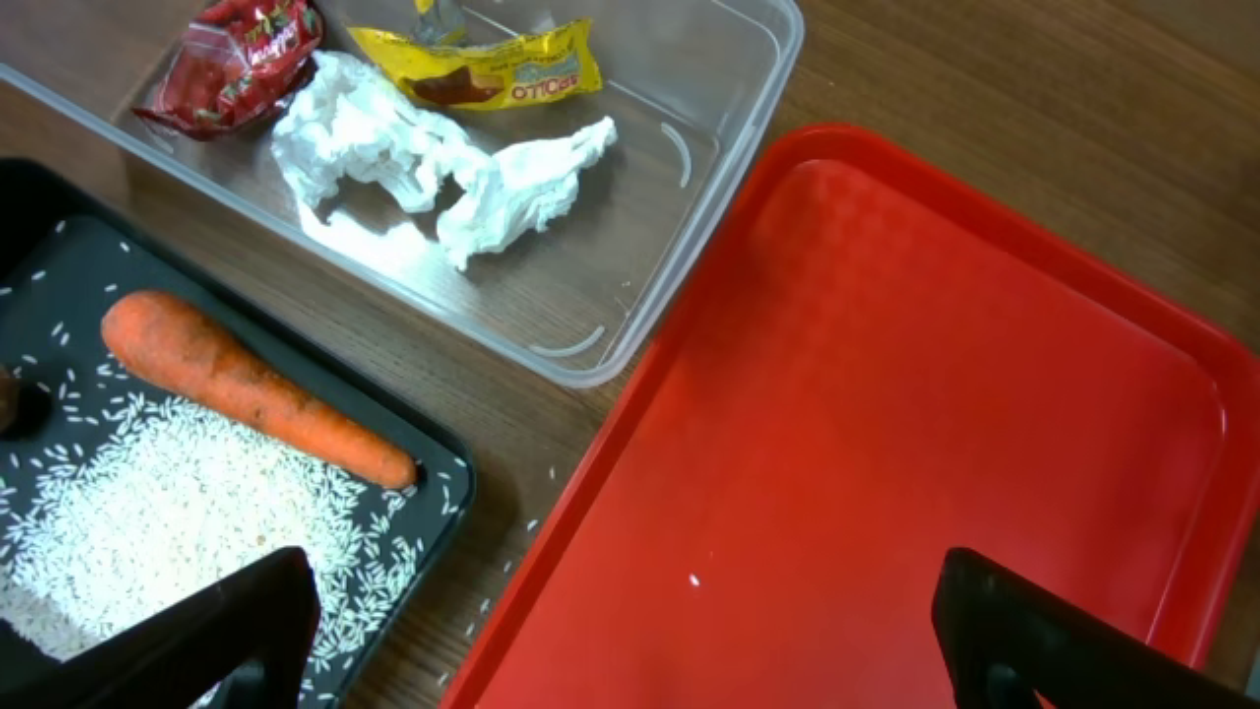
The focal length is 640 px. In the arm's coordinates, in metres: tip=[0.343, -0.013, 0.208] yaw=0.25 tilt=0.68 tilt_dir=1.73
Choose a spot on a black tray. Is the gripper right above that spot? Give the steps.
Black tray: pixel (67, 239)
Going straight down, the gripper lands at: (593, 526)
Offset right in the image ≈ -0.267 m
Offset up in the image ≈ 0.135 m
Image right, in the arm's axes = (cos(yaw), sin(yaw)) = (cos(0.25), sin(0.25)) = (0.969, 0.247)
Image up, in the arm's axes = (-sin(yaw), cos(yaw)) = (-0.247, 0.969)
Move = offset right × image right + offset up × image up = -0.267 × (0.969, 0.247) + 0.135 × (-0.247, 0.969) = (-0.292, 0.065) m
Goal = tip + move = (0.343, -0.013) + (-0.292, 0.065) = (0.051, 0.052) m
Distance to move = √((-0.292)² + 0.065²) = 0.299 m
Lined up (within 0.02 m)? 0.299 ≥ 0.02, so no
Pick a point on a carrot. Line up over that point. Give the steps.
Carrot: pixel (168, 343)
Going straight down, the gripper lands at: (593, 526)
Offset right in the image ≈ -0.188 m
Offset up in the image ≈ 0.076 m
Image right, in the arm's axes = (cos(yaw), sin(yaw)) = (cos(0.25), sin(0.25)) = (0.969, 0.247)
Image up, in the arm's axes = (-sin(yaw), cos(yaw)) = (-0.247, 0.969)
Move = offset right × image right + offset up × image up = -0.188 × (0.969, 0.247) + 0.076 × (-0.247, 0.969) = (-0.201, 0.027) m
Goal = tip + move = (0.343, -0.013) + (-0.201, 0.027) = (0.142, 0.014) m
Distance to move = √((-0.201)² + 0.027²) = 0.203 m
Already lined up (within 0.02 m)? 0.203 ≥ 0.02, so no
